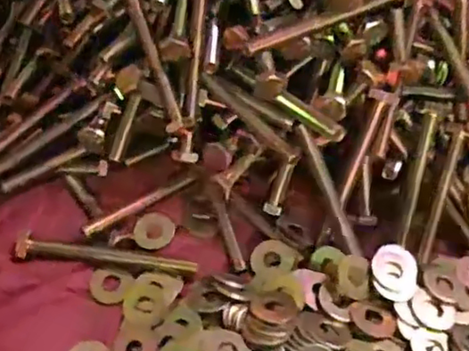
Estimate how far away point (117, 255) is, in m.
0.346
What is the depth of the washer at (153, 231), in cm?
36.5
